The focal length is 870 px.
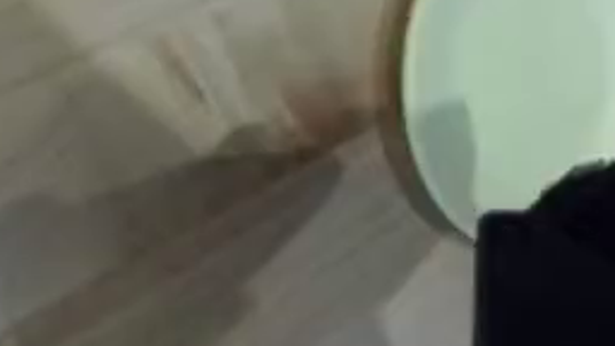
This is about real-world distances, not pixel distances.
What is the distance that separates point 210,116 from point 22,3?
4.9cm

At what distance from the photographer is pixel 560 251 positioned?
15.1cm

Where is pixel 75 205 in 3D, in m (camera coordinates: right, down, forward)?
(-0.050, 0.007, 0.205)

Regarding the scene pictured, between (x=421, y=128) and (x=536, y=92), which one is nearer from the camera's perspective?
(x=421, y=128)

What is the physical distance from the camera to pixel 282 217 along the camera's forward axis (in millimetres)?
234

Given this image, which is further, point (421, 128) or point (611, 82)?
point (611, 82)

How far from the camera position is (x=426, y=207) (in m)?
0.262

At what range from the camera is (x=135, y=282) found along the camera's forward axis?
0.215 metres

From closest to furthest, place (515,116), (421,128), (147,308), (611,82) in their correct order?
1. (147,308)
2. (421,128)
3. (515,116)
4. (611,82)

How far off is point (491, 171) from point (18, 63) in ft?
0.466

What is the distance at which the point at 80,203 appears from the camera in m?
0.206

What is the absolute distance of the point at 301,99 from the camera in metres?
0.233

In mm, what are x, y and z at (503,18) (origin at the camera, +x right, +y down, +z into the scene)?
(61, -48, 265)

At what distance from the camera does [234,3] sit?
8.62 inches

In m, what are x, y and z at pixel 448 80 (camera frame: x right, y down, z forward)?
(0.042, -0.027, 0.256)

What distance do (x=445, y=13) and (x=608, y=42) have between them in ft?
0.252

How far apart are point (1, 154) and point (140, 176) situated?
0.030m

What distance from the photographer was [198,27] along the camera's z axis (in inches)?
8.46

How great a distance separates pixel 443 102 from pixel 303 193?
0.172ft

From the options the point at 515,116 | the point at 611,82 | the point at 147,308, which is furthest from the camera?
the point at 611,82

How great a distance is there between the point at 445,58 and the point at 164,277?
0.101m

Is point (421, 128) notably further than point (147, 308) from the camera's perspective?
Yes

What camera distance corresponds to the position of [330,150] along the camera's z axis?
240mm
